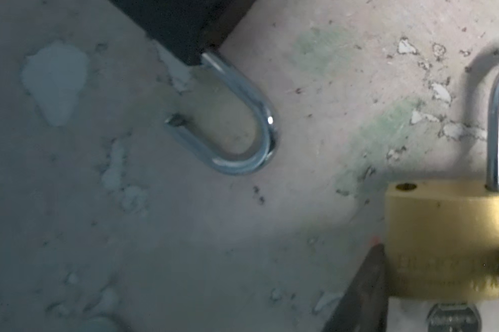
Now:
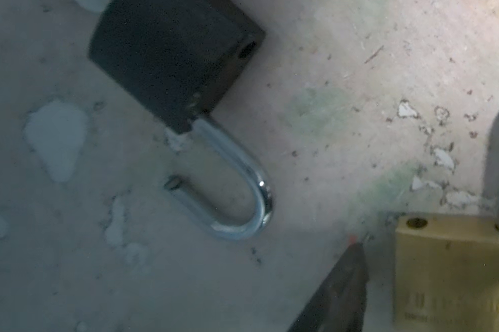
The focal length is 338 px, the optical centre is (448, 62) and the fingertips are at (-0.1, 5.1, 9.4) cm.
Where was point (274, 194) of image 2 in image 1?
[278, 131]
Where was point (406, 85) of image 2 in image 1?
[406, 23]
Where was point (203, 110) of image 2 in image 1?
[211, 44]
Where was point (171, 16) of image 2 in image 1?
out of view
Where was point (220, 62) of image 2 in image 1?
out of view
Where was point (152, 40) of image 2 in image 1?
out of view
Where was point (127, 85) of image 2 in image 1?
[138, 16]
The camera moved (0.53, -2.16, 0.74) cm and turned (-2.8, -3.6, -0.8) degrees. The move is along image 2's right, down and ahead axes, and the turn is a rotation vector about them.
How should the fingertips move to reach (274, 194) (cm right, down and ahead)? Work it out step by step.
Match in image 1: (278, 131)
Lens distortion: small
Corrected for the turn = (278, 131) rotated by (2.8, 3.6, 0.8) degrees = (304, 110)
Disparity in y = 110 - 194 = -84 px
Pixels from centre = 110 - 62 = 48 px
Depth = (focal length · move down - pixels from centre · move ahead) / disparity = (338 · (-2.16) - 48 · 0.74) / (-84) = (-730.08 - 35.52) / (-84) = -765.6 / (-84) = 9.1 cm
Right of the camera ≈ -4.7 cm
Down from the camera ≈ 3.3 cm
From the fingertips = (right, down, depth) - fingertips = (-4.7, 3.3, 9.1) - (-0.1, 5.1, 9.4) = (-4.6, -1.8, -0.3) cm
Is that point where the fingertips would close? maybe
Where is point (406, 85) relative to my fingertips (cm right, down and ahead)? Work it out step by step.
Match in image 1: (406, 23)
Lens distortion: small
Corrected for the turn = (406, 23) rotated by (2.8, 3.6, 0.8) degrees = (428, 6)
Disparity in y = 6 - 85 = -79 px
Pixels from centre = 6 - 62 = -56 px
Depth = (focal length · move down - pixels from centre · move ahead) / disparity = (338 · (-2.16) - (-56) · 0.74) / (-79) = (-730.08 - (-41.44)) / (-79) = -688.64 / (-79) = 8.7 cm
Right of the camera = (x - centre x) · depth / focal length = (406 - 448) · 8.7 / 338 = -1.1 cm
Down from the camera = (y - centre y) · depth / focal length = (85 - 62) · 8.7 / 338 = 0.6 cm
From the fingertips = (right, down, depth) - fingertips = (-1.1, 0.6, 8.7) - (-0.1, 5.1, 9.4) = (-1.0, -4.5, -0.7) cm
Is that point where the fingertips would close? no
